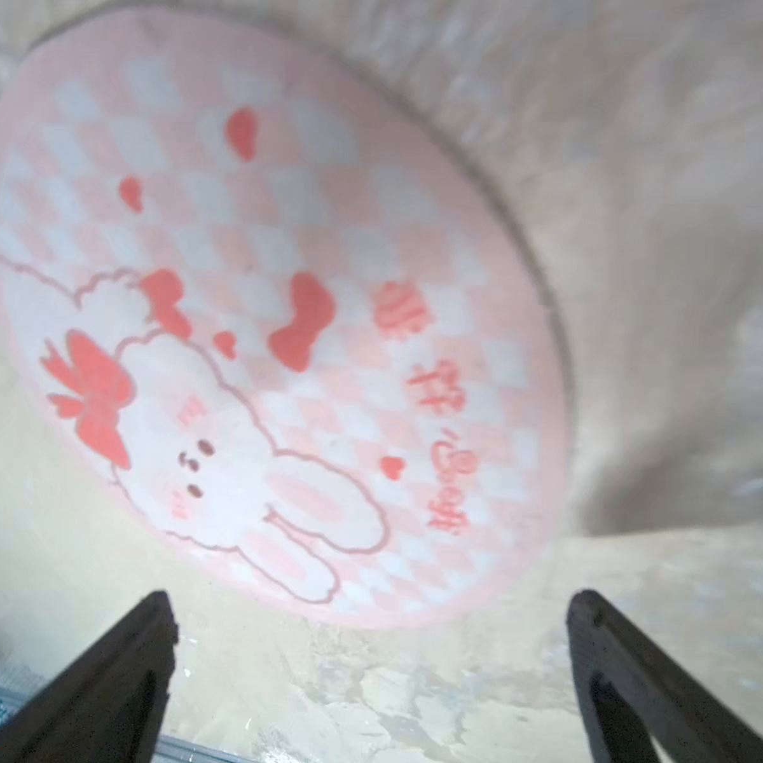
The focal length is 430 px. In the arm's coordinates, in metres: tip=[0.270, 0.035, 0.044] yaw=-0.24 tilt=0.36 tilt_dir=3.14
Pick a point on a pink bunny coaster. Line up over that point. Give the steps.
Pink bunny coaster: pixel (271, 316)
Where the gripper would land: (415, 507)
Offset right in the image: about -0.039 m
Offset up in the image: about 0.050 m
Image right, in the arm's axes = (cos(yaw), sin(yaw)) = (cos(-0.24), sin(-0.24)) = (0.971, -0.238)
Image up, in the arm's axes = (-sin(yaw), cos(yaw)) = (0.238, 0.971)
Move = offset right * image right + offset up * image up = -0.039 * (0.971, -0.238) + 0.050 * (0.238, 0.971) = (-0.026, 0.058) m
Target = tip + move = (0.270, 0.035) + (-0.026, 0.058) = (0.244, 0.093) m
Distance to move = sqrt((-0.026)^2 + 0.058^2) = 0.064 m
Lined up to begin with (within 0.02 m)? 0.064 >= 0.02, so no
